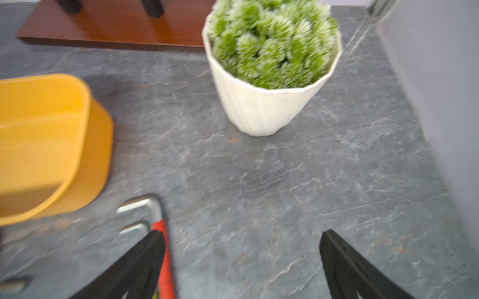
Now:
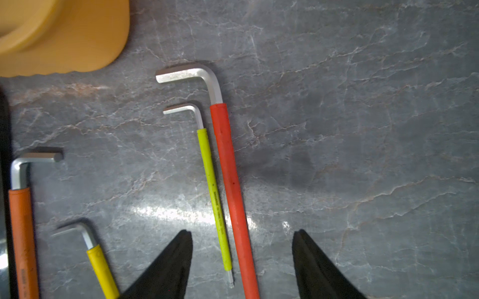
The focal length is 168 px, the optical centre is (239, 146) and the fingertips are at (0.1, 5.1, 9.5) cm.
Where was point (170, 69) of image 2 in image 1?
[129, 201]
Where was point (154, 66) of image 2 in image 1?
[119, 201]
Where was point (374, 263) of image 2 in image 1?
out of view
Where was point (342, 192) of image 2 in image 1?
[253, 277]
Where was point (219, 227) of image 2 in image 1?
out of view
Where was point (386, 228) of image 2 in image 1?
out of view
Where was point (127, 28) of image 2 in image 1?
[104, 181]
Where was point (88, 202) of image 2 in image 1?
out of view
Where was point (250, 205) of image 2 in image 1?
out of view
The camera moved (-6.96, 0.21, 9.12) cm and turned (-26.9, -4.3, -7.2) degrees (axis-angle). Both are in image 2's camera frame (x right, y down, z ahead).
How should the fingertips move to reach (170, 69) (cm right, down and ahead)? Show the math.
Same point in image 1: (129, 201)
Lens distortion: small, but non-square pixels can throw off triangulation
Depth ≈ 13.4 cm
Right of the camera ≈ -5.5 cm
Down from the camera ≈ -5.8 cm
Offset = (right, down, depth) - fingertips = (-5.5, -5.8, 13.4) - (0.1, 5.1, 9.5) = (-5.6, -10.9, 3.9) cm
Would the fingertips close on that exact spot? no
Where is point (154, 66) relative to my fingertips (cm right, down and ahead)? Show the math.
Same point in image 1: (119, 201)
Lens distortion: small, but non-square pixels can throw off triangulation
Depth ≈ 14.3 cm
Right of the camera ≈ -7.2 cm
Down from the camera ≈ -6.3 cm
Offset = (right, down, depth) - fingertips = (-7.2, -6.3, 14.3) - (0.1, 5.1, 9.5) = (-7.3, -11.4, 4.8) cm
Would the fingertips close on that exact spot? no
